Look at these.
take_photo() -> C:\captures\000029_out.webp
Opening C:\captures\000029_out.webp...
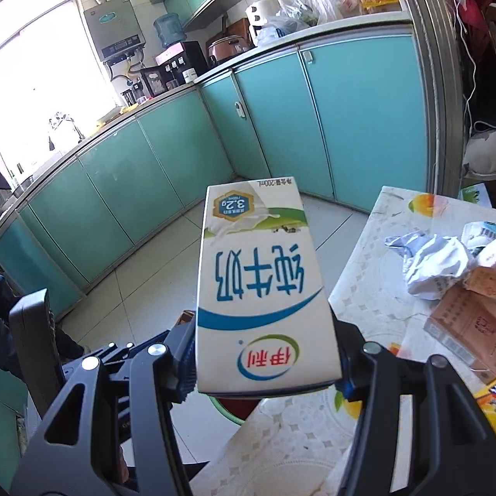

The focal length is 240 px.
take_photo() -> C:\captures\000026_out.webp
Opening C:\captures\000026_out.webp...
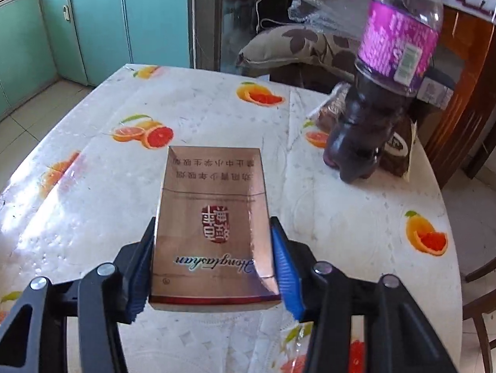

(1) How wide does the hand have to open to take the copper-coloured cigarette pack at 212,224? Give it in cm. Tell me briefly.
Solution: Something like 5.3 cm.
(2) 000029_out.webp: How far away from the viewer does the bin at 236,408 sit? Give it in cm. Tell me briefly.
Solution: It's roughly 38.0 cm from the lens.
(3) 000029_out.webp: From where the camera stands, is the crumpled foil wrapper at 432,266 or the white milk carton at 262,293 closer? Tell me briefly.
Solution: The white milk carton is closest.
